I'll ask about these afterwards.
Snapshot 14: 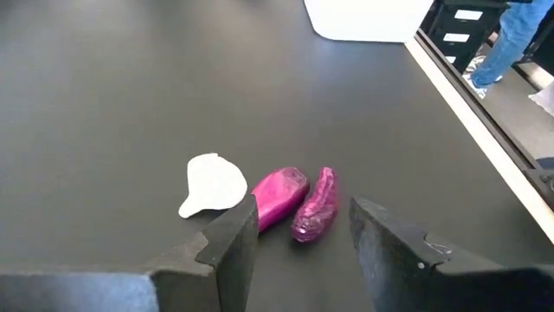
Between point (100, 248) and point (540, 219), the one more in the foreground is point (100, 248).
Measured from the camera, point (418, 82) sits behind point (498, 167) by 0.070 m.
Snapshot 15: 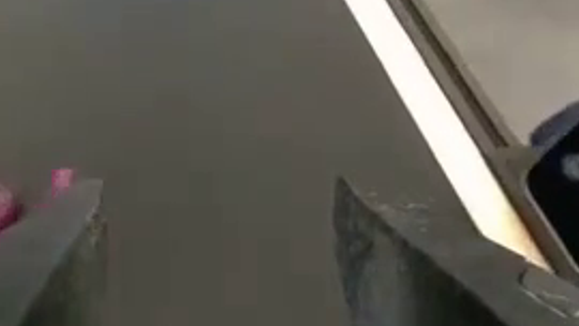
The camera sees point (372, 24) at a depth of 0.309 m.
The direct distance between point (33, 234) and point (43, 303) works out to 0.012 m.
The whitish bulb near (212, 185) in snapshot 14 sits 0.173 m from the camera.
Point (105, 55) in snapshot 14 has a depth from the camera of 0.271 m.
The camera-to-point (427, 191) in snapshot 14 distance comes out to 0.193 m.
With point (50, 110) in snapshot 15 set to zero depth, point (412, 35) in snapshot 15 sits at 0.092 m.
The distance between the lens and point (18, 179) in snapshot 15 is 0.203 m.
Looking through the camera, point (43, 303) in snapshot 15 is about 0.071 m away.
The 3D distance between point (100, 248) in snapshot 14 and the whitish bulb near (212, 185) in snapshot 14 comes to 0.067 m.
